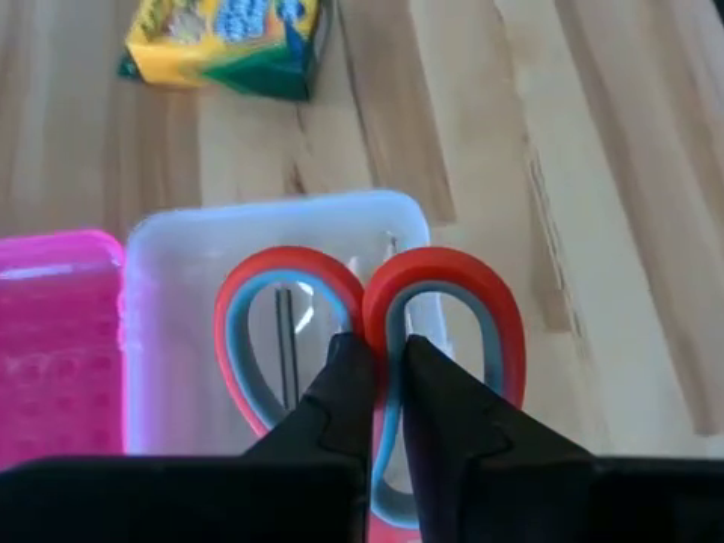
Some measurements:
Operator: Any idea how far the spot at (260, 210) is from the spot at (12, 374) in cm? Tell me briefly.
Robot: My estimate is 14.4 centimetres.
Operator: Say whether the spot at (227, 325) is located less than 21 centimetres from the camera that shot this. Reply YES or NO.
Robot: YES.
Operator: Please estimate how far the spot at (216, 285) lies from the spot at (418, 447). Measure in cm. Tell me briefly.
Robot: It's about 18.3 centimetres.
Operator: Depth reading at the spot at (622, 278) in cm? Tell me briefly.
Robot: That's 24.8 centimetres.
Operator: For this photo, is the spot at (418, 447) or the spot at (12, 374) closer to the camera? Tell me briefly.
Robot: The spot at (418, 447), by the look of it.
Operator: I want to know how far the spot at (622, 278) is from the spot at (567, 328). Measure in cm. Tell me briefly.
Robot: ~4.0 centimetres
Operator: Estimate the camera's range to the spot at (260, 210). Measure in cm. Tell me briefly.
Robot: Around 22.5 centimetres.
